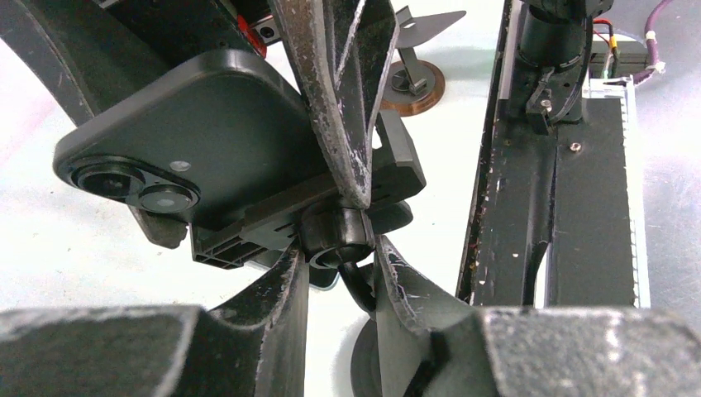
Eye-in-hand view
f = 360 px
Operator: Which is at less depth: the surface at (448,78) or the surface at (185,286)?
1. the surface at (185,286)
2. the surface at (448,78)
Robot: 1
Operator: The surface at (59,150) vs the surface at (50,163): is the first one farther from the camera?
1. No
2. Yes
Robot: 1
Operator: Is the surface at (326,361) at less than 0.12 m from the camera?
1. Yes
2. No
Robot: 1
